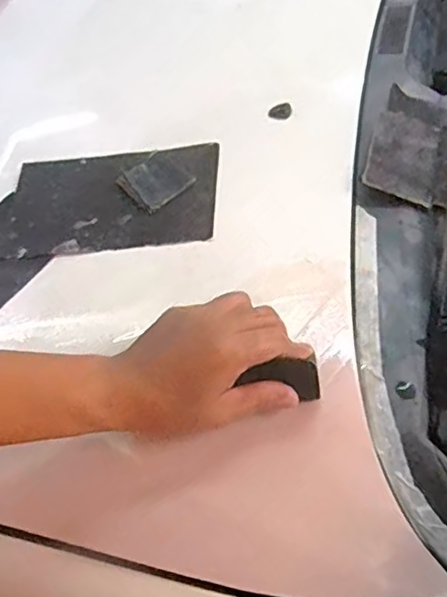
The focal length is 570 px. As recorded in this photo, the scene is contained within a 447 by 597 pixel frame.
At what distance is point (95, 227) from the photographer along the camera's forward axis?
1.930 feet

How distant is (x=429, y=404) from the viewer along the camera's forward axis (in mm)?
431

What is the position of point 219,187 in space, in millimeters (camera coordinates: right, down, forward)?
(-5, -107, 586)

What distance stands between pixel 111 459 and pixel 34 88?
64.2cm

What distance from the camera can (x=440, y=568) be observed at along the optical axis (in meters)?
0.351

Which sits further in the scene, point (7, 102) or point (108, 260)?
point (7, 102)

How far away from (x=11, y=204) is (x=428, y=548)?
525 millimetres

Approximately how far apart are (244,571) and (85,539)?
123 mm

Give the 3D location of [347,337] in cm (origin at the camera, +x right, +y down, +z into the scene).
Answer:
(9.9, 3.4, 46.5)

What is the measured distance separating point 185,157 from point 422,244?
0.260 m

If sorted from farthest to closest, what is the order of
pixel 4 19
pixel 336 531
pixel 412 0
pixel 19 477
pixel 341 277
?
pixel 4 19 → pixel 412 0 → pixel 341 277 → pixel 19 477 → pixel 336 531

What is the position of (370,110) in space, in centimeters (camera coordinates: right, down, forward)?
(15.3, -19.2, 63.6)

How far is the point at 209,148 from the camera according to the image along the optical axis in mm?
633

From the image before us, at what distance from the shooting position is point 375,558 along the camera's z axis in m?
0.361

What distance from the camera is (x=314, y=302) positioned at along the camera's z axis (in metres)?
0.488

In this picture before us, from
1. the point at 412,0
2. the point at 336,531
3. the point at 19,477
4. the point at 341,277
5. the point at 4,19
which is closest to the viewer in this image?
the point at 336,531

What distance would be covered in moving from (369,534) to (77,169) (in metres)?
0.485

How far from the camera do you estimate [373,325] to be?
0.476 m

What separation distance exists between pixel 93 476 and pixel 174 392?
0.106 metres

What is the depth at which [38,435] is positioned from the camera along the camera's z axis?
367 millimetres

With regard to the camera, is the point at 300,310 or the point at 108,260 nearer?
the point at 300,310

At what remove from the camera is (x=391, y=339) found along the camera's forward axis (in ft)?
1.538

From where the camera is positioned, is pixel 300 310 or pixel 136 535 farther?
pixel 300 310
